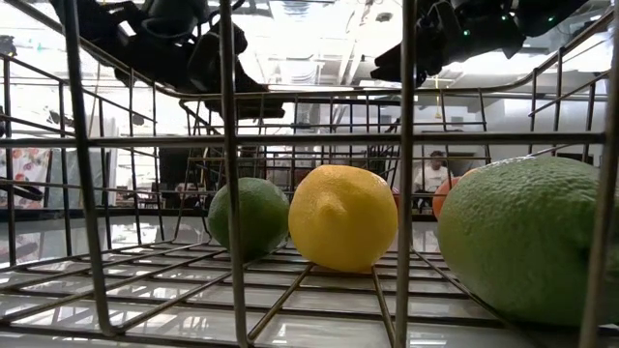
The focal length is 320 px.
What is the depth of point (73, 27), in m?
0.37
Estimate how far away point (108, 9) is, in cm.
38.0
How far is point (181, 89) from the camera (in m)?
0.41
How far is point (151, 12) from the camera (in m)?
0.40
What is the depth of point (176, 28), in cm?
40.7
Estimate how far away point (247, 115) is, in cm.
44.0
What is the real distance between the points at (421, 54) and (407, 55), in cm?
1.8
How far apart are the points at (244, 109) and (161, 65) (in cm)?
11.5
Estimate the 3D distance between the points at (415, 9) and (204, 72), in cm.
34.0
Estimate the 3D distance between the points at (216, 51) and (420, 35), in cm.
27.4
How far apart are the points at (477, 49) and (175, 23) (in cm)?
42.3
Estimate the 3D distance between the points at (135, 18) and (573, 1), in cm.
57.3
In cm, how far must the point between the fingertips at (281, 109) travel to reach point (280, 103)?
2.2
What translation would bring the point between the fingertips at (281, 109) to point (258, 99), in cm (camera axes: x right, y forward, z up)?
-2.6, -3.0, 0.7
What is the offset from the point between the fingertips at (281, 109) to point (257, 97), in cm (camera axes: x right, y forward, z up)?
-2.7, -3.0, 0.9
